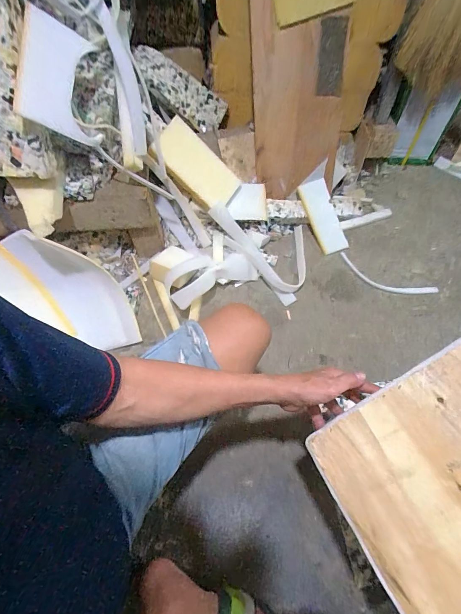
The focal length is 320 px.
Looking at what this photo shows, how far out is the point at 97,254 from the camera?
3.210 feet

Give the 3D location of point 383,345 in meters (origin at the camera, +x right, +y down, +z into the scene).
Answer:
(0.373, 0.095, 0.754)

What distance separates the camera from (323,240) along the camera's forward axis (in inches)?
41.00

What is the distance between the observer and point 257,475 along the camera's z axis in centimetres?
66.1

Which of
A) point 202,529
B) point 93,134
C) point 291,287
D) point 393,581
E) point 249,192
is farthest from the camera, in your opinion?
point 249,192

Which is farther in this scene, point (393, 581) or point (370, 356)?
point (370, 356)

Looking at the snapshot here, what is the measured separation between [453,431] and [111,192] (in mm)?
835

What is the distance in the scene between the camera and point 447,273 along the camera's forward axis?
96.8 cm

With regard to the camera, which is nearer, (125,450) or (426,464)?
(426,464)

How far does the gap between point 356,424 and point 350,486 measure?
85mm

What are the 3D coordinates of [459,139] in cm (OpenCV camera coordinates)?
(95.2, -68.8, 133.1)

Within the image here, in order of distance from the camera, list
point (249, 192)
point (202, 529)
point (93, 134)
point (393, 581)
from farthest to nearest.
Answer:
point (249, 192) → point (93, 134) → point (202, 529) → point (393, 581)

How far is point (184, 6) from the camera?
818mm

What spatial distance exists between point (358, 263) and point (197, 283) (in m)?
0.51

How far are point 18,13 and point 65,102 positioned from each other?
5.31 inches

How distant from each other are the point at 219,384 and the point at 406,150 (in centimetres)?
132.3

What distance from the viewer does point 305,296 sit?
92.8 cm

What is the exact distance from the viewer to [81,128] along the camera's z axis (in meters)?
0.73

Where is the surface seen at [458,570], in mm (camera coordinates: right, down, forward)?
(264, 306, 331)

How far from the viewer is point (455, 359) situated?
1.216 feet

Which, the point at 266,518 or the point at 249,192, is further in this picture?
the point at 249,192

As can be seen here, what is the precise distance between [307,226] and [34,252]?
0.77 meters

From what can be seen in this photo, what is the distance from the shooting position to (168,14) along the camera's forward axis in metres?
0.84
